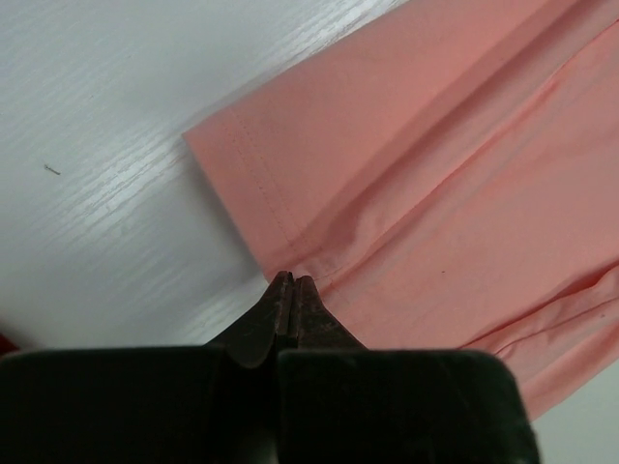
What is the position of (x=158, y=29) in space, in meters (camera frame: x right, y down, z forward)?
(-0.061, -0.082, 0.148)

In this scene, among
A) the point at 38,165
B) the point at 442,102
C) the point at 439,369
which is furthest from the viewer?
the point at 442,102

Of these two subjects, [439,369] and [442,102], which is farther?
[442,102]

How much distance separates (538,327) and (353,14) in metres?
0.210

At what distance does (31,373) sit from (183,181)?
0.141 m

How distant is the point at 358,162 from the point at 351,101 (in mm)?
28

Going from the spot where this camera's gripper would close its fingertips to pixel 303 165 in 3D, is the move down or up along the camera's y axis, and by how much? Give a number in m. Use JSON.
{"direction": "up", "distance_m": 0.050}

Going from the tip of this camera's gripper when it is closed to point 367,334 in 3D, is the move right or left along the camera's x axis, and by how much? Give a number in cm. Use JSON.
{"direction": "right", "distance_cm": 3.7}

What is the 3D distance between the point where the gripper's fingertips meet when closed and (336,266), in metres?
0.042

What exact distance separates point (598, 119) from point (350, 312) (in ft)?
0.582

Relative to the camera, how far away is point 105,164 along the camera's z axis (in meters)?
0.156

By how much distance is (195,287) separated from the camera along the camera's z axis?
0.588 feet

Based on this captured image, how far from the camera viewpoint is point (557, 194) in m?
0.220

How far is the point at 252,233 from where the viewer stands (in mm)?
179

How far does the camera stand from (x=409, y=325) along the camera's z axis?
8.64 inches

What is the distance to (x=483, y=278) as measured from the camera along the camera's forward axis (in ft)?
0.730

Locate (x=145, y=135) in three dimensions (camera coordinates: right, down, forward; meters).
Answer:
(-0.070, -0.042, 0.157)

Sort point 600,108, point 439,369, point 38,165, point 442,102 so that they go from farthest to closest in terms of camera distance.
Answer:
point 600,108, point 442,102, point 38,165, point 439,369

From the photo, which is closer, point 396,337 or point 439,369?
point 439,369

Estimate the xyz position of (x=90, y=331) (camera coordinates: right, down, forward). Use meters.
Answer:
(-0.102, 0.043, 0.173)

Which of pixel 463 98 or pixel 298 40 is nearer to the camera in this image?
pixel 298 40

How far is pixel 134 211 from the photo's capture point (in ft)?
0.537

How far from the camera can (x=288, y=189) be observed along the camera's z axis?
0.584 feet

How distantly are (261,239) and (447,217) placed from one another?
0.100 m

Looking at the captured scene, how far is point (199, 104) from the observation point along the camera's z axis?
159 millimetres

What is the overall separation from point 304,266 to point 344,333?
0.100 metres

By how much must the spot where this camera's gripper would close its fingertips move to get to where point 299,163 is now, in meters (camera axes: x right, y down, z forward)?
(0.000, -0.050, 0.026)
